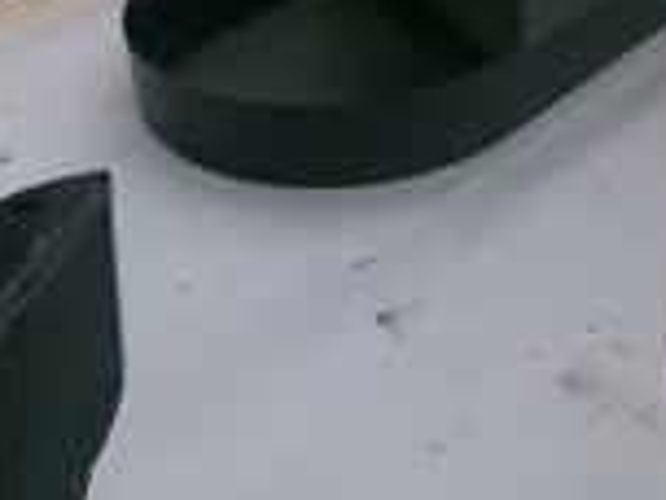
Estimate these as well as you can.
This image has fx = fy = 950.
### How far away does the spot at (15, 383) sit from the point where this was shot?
7.7 cm

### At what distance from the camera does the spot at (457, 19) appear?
30.4 cm

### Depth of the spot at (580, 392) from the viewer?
22.5 cm

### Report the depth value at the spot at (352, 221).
28.1 cm

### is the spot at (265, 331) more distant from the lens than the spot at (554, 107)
No

